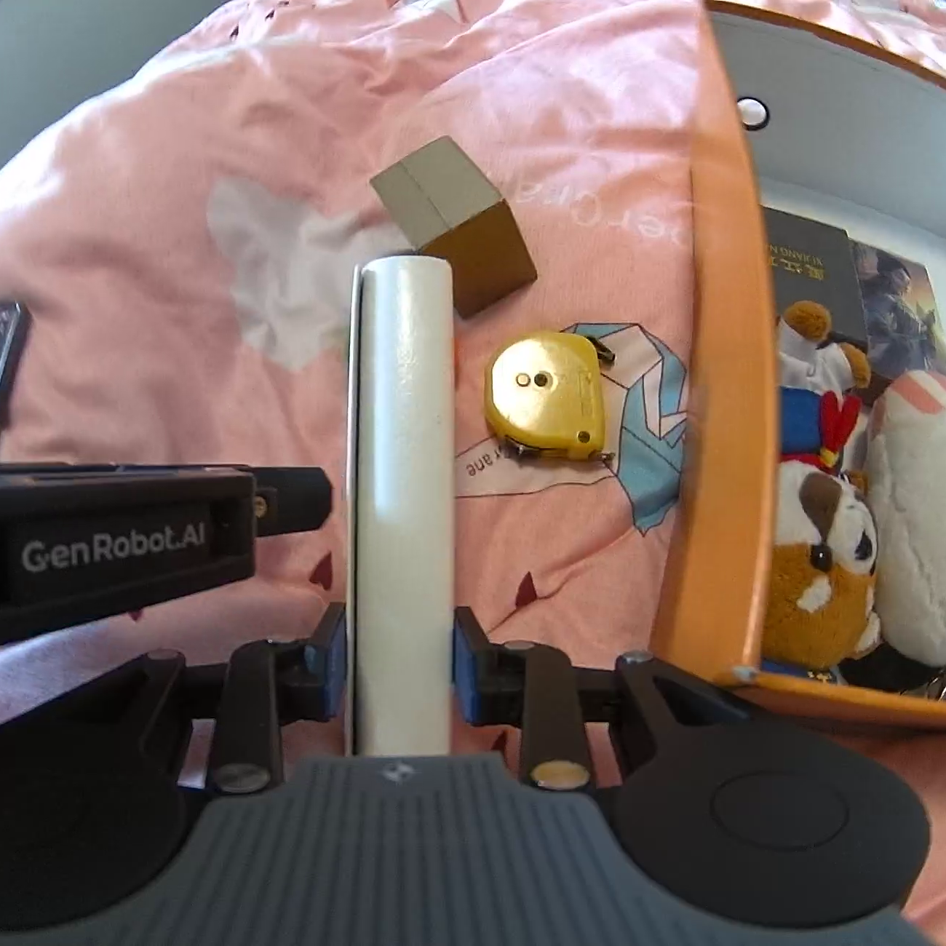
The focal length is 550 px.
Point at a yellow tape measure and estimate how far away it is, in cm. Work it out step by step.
Position in the image: (546, 404)
Endpoints: (483, 403), (602, 393)
Size in the image = sqrt((602 - 483)**2 + (403 - 393)**2) = 119 px
True size ~ 4.9 cm
Depth = focal length * true size / size in the image = 550 * 4.9 / 119 = 22.6 cm
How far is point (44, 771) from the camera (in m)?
0.050
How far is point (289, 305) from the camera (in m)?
0.251
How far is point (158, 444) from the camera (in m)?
0.191
